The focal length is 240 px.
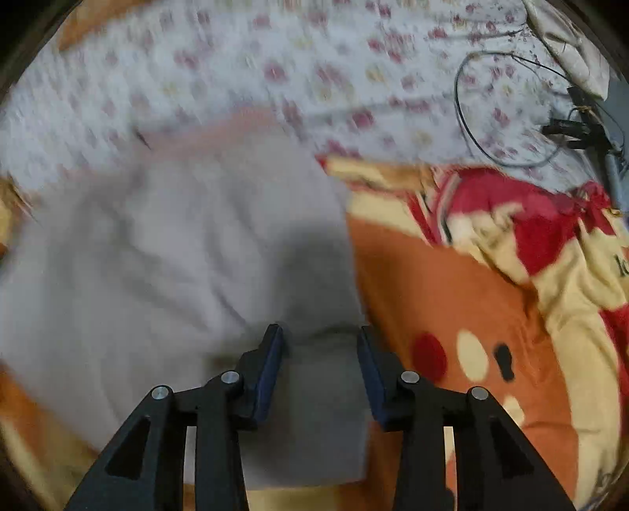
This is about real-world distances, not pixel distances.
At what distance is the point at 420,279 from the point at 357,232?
0.065 metres

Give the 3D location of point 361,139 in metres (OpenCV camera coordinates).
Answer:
(0.050, -0.155, 0.258)

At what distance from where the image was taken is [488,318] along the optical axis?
159 mm

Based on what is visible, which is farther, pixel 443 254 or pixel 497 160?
pixel 497 160

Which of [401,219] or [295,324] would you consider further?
[401,219]

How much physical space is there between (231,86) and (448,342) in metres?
0.333

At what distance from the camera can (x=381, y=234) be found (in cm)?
20.3

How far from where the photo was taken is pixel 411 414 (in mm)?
63

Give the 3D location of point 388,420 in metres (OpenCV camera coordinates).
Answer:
(0.022, 0.049, 0.064)

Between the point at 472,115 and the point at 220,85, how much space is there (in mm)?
326

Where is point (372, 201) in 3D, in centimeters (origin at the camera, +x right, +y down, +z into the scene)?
(5.3, -6.7, 23.2)

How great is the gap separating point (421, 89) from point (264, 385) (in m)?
0.335

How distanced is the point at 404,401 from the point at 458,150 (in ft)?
1.063

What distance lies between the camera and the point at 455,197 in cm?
21.8

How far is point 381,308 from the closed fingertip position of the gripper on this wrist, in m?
0.047

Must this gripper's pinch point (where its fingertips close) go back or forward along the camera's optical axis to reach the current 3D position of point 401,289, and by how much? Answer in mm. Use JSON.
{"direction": "forward", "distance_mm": 36}

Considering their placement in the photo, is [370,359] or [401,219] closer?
[370,359]

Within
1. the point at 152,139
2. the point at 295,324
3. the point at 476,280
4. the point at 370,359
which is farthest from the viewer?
the point at 152,139

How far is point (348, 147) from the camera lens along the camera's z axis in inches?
10.36

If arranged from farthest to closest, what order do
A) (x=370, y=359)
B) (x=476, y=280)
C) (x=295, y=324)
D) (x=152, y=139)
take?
(x=152, y=139), (x=476, y=280), (x=295, y=324), (x=370, y=359)

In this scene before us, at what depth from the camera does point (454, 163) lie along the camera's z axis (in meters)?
0.265

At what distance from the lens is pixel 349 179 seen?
0.822 feet

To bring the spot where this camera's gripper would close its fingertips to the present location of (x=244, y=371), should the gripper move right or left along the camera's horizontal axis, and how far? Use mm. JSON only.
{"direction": "left", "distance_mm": 29}

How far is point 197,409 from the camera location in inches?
2.51

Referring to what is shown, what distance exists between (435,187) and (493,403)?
0.227 metres

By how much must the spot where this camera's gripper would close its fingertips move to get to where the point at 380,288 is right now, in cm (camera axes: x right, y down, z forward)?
(4.2, -2.3, 3.5)

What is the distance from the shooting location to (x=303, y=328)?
0.412ft
